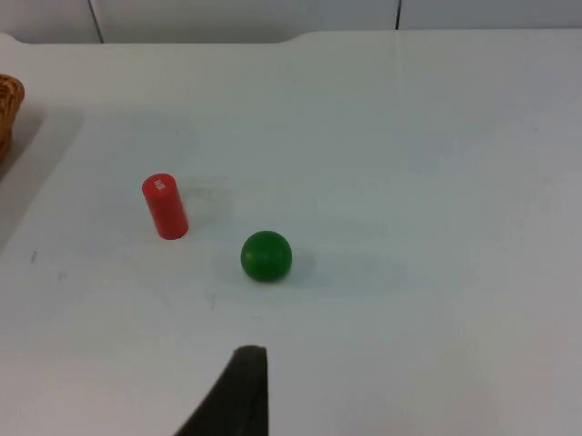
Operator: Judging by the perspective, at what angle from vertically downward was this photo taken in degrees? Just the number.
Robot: 42
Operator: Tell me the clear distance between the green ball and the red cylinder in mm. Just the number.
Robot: 71
